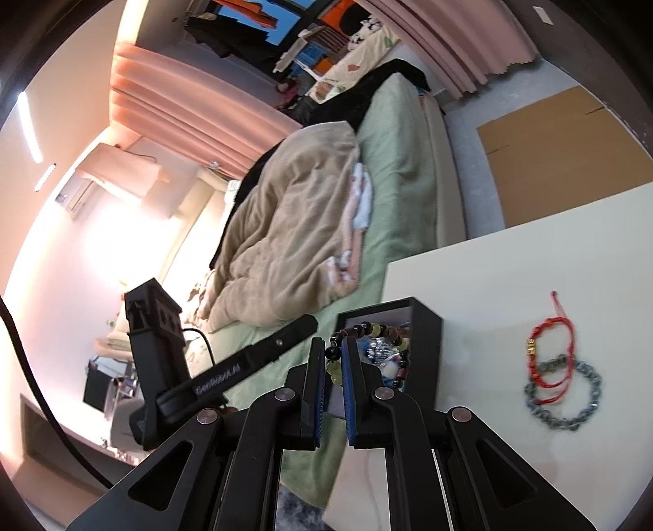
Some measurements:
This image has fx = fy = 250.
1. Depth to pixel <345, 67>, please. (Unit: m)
1.149 metres
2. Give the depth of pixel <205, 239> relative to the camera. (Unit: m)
2.024 metres
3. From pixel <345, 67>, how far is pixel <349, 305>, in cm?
157.1 centimetres
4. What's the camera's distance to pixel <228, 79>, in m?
1.614 metres
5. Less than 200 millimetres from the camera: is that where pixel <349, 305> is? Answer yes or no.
no
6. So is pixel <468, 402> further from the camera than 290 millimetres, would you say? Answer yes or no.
no
